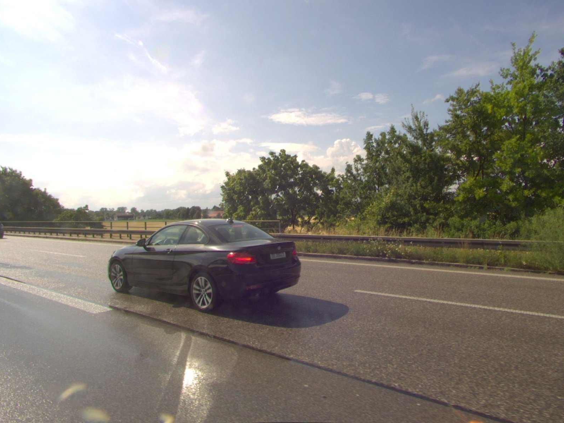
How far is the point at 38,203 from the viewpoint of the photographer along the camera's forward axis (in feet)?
176

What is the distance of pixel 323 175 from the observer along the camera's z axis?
2724 centimetres

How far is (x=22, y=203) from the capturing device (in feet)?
170

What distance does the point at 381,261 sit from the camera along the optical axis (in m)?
12.0

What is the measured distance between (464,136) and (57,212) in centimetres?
5983

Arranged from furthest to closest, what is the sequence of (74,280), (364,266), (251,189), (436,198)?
(251,189) > (436,198) > (364,266) > (74,280)

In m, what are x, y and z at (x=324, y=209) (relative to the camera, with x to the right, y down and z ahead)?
(3.62, -0.15, 29.39)

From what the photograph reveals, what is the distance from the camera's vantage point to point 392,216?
16.3 meters

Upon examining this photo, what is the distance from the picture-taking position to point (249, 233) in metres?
7.02

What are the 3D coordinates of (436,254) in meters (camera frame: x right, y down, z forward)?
(5.06, 1.36, 11.17)

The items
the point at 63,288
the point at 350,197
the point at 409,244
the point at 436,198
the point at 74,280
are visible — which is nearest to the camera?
the point at 63,288

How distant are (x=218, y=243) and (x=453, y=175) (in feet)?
42.9

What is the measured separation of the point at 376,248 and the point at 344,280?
445 cm

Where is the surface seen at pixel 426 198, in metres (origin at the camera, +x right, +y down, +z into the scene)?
(7.75, -0.64, 18.27)

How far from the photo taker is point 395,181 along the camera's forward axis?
18.4 metres

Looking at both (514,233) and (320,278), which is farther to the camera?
(514,233)

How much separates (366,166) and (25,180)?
5356cm

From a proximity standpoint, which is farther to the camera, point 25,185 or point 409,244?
point 25,185

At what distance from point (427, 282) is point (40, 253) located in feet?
50.6

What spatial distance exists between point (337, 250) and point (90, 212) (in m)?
51.4

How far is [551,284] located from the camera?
7364 mm

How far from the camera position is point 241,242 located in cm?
531

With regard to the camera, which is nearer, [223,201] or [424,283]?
[424,283]
